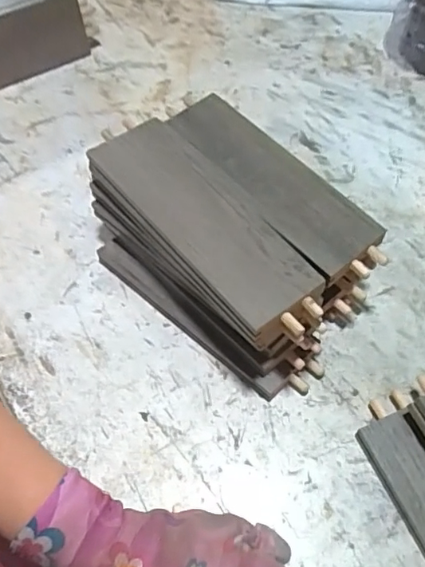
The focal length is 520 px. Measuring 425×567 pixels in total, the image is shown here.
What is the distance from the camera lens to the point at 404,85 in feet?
2.058

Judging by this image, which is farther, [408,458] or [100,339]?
[100,339]

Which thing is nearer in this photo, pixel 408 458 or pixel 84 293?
pixel 408 458

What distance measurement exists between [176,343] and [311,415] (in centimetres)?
13.2

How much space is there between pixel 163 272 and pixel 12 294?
144mm

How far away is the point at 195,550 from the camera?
0.303 meters

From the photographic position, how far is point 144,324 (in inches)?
18.29

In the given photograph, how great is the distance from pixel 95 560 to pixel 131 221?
0.869 feet

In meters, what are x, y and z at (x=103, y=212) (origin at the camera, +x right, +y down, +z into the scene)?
(-0.092, -0.055, 0.483)

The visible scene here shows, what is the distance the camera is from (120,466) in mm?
386

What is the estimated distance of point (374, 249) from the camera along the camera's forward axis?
40.8 cm

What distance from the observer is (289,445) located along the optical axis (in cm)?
39.2

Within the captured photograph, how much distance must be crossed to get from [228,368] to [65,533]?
0.189 m

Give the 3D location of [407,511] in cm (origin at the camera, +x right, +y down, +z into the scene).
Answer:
(14.4, 16.8, 34.4)

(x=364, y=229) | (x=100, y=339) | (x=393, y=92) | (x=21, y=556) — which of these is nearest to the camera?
(x=21, y=556)

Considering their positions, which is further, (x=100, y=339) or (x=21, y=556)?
(x=100, y=339)

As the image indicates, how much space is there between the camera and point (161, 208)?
0.411m

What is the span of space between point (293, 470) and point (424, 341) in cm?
16.9

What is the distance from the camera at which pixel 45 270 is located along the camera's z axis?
50.6 cm

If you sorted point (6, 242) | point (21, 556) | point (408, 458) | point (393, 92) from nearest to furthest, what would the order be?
point (21, 556) → point (408, 458) → point (6, 242) → point (393, 92)

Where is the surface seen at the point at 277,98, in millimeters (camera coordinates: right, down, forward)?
(76, -196, 628)

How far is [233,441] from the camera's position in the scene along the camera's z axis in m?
0.397

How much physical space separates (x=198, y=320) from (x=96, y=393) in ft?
0.338
